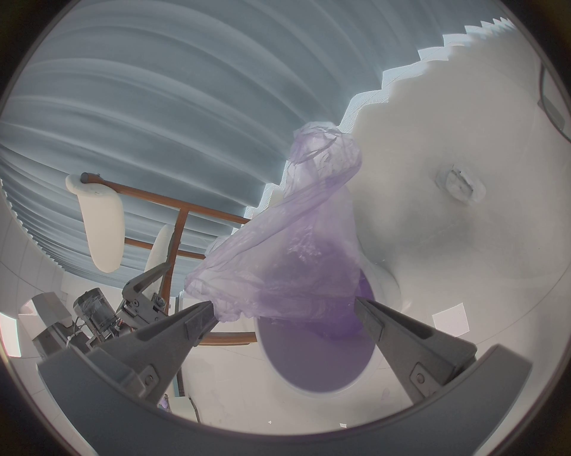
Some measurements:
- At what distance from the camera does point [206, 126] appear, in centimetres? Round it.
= 49
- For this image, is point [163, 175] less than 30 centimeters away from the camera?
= no
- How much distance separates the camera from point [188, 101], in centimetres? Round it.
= 40
